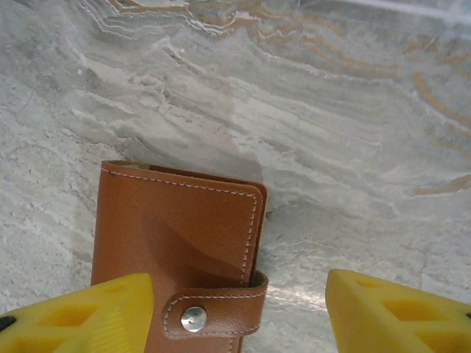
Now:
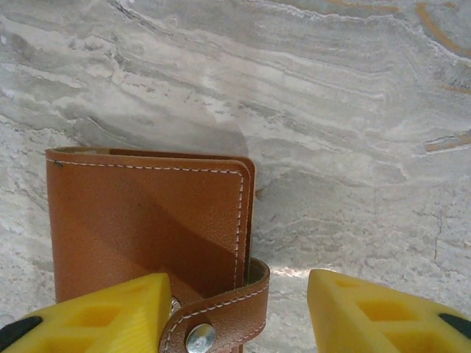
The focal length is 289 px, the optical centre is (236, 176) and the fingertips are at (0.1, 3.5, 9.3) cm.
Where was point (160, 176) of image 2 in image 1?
[189, 192]
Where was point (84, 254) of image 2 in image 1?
[121, 248]
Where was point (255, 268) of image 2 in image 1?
[257, 278]
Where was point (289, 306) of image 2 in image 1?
[285, 317]
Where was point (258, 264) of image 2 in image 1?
[260, 275]
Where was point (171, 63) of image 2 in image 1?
[208, 101]
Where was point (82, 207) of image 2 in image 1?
[125, 210]
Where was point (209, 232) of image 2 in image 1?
[223, 242]
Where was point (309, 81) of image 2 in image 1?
[319, 126]
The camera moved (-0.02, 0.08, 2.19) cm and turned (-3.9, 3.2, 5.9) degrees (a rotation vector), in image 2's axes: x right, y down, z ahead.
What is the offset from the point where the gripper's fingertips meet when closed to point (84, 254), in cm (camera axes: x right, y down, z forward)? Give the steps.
In image 1: (121, 248)
Lens distortion: small
Corrected for the turn = (121, 248) rotated by (3.9, -3.2, -5.9) degrees = (111, 241)
Parallax in x = 111 - 84 = 27 px
Pixels from centre = 111 - 236 = -125 px
Depth = (focal length * move right - pixels from centre * move ahead) / parallax = (289 * (-0.02) - (-125) * 2.19) / 27 = (-5.78 - (-273.75)) / 27 = 267.97 / 27 = 9.9 cm
Right of the camera = (x - centre x) * depth / focal length = (84 - 236) * 9.9 / 289 = -5.2 cm
Down from the camera = (y - centre y) * depth / focal length = (254 - 176) * 9.9 / 289 = 2.7 cm
Offset = (right, down, depth) - fingertips = (-5.2, 2.7, 9.9) - (0.1, 3.5, 9.3) = (-5.3, -0.8, 0.6) cm
Between the fingers? no
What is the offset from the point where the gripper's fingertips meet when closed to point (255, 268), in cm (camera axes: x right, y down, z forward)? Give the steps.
In image 1: (257, 278)
Lens distortion: small
Corrected for the turn = (257, 278) rotated by (3.9, -3.2, -5.9) degrees = (250, 254)
Parallax in y = 254 - 268 = -14 px
Pixels from centre = 254 - 176 = 78 px
Depth = (focal length * move down - pixels from centre * move ahead) / parallax = (289 * 0.08 - 78 * 2.19) / (-14) = (23.12 - 170.82) / (-14) = -147.7 / (-14) = 10.5 cm
Right of the camera = (x - centre x) * depth / focal length = (255 - 236) * 10.5 / 289 = 0.7 cm
Down from the camera = (y - centre y) * depth / focal length = (268 - 176) * 10.5 / 289 = 3.3 cm
Offset = (right, down, depth) - fingertips = (0.7, 3.3, 10.5) - (0.1, 3.5, 9.3) = (0.6, -0.2, 1.2) cm
Between the fingers? maybe
